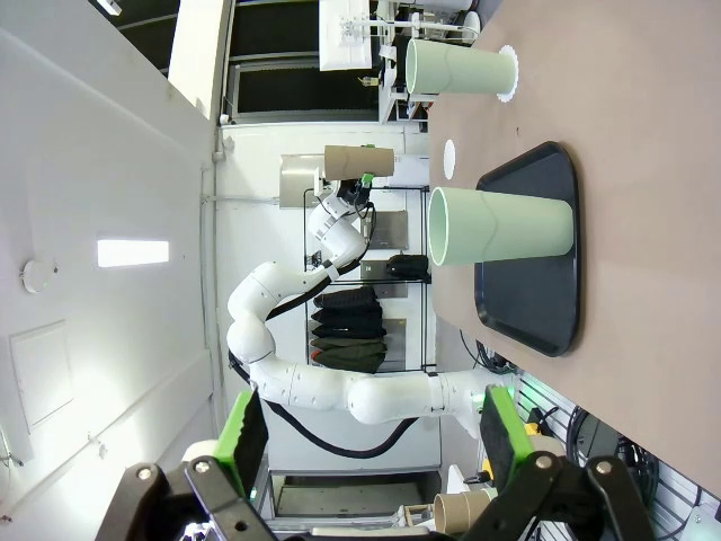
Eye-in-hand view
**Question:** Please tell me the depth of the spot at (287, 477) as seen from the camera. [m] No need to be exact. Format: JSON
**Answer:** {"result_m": 4.94}

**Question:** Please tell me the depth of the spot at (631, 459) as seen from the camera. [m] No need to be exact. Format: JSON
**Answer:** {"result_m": 0.44}

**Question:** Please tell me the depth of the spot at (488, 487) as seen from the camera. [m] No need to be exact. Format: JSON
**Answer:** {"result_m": 0.84}

